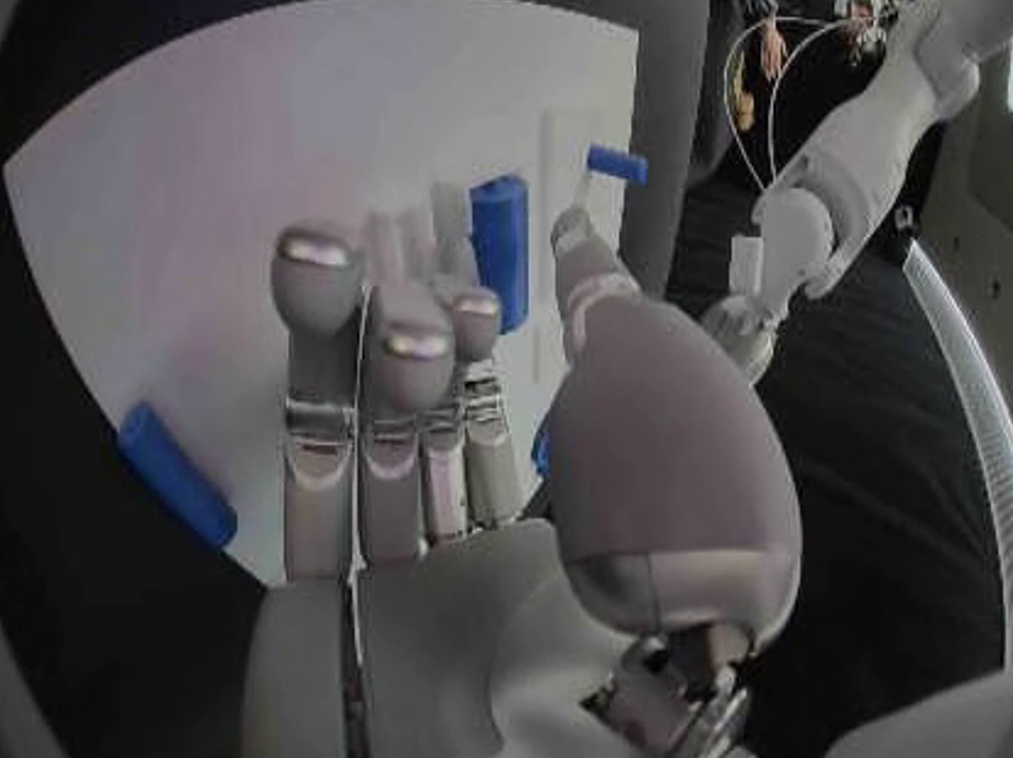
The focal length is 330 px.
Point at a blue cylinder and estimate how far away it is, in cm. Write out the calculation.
Pixel: (500, 238)
Opposite edges: (475, 254), (527, 254)
Apparent size = 527 − 475 = 52 px
Real size ≈ 2.5 cm
Depth = focal length × real size ÷ apparent size = 330 × 2.5 ÷ 52 = 15.9 cm
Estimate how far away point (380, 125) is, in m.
0.107
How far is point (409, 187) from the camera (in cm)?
12.7
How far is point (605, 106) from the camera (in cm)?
23.5
